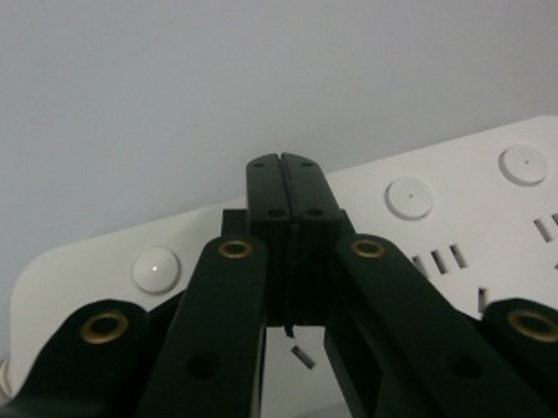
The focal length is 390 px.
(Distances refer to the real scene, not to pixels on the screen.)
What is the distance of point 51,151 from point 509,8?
23.9 cm

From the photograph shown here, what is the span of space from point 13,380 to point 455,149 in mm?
155

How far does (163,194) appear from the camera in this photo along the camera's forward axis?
16.1 cm

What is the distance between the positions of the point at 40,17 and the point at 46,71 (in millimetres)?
42

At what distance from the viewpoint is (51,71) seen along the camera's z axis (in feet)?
0.62

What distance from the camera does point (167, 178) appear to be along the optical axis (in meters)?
0.16

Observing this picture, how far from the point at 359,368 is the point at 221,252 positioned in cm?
3.1

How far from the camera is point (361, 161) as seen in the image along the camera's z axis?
0.17m

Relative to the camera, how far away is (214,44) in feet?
0.64

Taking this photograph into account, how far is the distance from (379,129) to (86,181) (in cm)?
13.0

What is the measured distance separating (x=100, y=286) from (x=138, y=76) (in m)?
0.12

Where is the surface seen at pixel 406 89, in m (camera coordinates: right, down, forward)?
(0.059, -0.056, 0.187)

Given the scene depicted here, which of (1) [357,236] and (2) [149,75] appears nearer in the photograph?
(1) [357,236]

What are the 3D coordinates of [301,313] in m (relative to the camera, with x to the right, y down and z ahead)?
(0.005, 0.023, 0.085)

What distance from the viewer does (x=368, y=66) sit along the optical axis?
0.19m

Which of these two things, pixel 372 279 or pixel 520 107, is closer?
pixel 372 279

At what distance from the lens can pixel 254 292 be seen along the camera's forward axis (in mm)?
63

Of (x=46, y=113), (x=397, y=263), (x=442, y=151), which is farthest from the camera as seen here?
(x=46, y=113)

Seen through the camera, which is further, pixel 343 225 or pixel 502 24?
pixel 502 24

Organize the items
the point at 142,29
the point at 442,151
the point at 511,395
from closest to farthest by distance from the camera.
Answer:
the point at 511,395 → the point at 442,151 → the point at 142,29

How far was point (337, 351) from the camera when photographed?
0.08 metres

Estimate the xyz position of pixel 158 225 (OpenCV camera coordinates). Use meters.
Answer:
(-0.039, 0.005, 0.124)

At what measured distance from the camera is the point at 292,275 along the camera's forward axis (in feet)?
0.27
